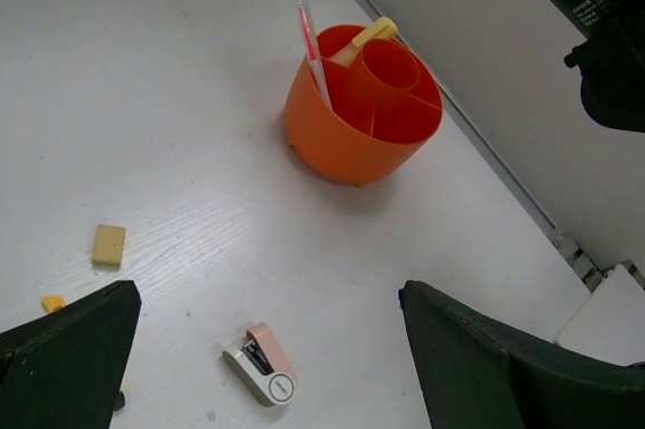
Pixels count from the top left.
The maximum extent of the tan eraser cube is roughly 3.4 centimeters.
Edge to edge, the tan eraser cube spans 2.1 centimeters.
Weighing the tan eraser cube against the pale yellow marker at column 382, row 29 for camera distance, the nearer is the tan eraser cube.
